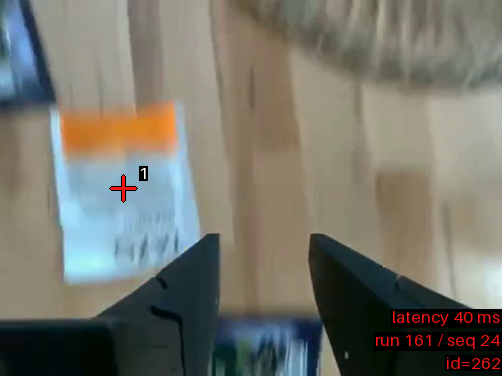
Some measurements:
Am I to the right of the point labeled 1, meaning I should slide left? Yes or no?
yes
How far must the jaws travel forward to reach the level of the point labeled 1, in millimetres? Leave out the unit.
59
